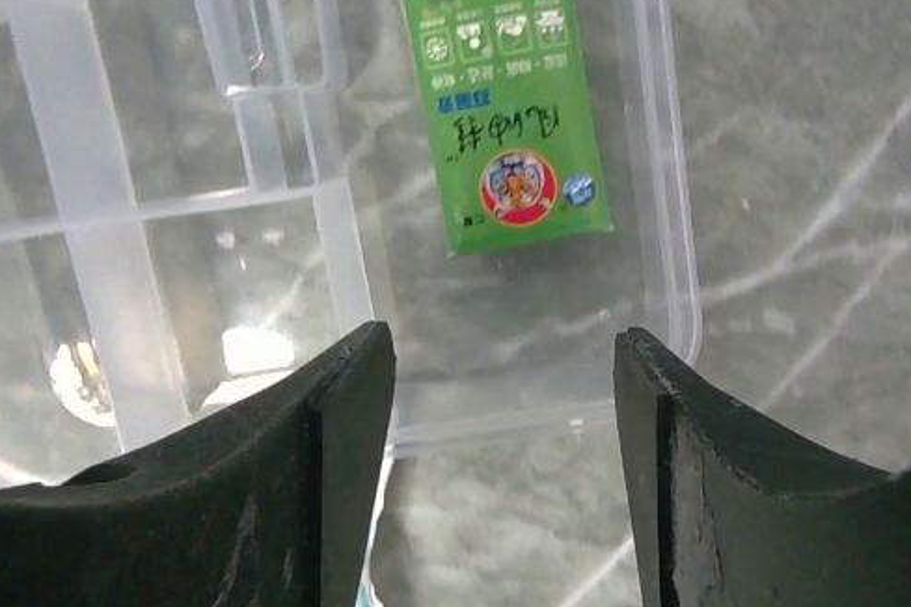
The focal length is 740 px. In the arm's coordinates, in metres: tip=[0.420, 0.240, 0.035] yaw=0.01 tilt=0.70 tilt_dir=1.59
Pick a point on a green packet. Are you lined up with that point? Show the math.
Green packet: at (490, 12)
Going straight down, the gripper lands at: (519, 301)
Gap right in the picture ~ -0.005 m
Gap up in the picture ~ 0.063 m
Picture right, in the arm's axes = (cos(yaw), sin(yaw)) = (cos(0.01), sin(0.01)) = (1.000, 0.010)
Picture up, in the arm's axes = (-sin(yaw), cos(yaw)) = (-0.010, 1.000)
Move = gap right * picture right + gap up * picture up = -0.005 * (1.000, 0.010) + 0.063 * (-0.010, 1.000) = (-0.006, 0.063) m
Goal = tip + move = (0.420, 0.240) + (-0.006, 0.063) = (0.414, 0.303) m
Distance to move = sqrt((-0.006)**2 + 0.063**2) = 0.063 m
Lined up (within 0.02 m)? 0.063 >= 0.02, so no
